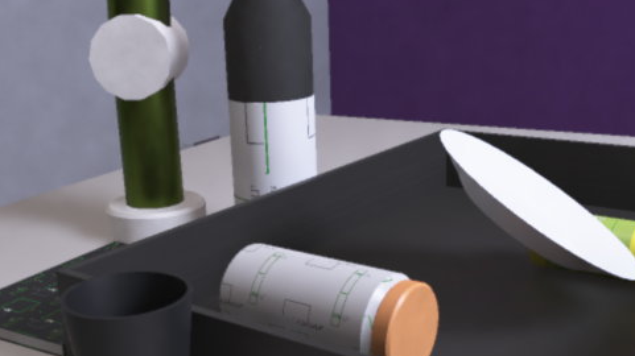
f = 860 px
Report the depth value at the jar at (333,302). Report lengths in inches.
23.0 inches
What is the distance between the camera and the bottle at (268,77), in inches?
32.9 inches
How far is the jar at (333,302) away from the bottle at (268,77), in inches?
12.4 inches
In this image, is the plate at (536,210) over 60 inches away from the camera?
No
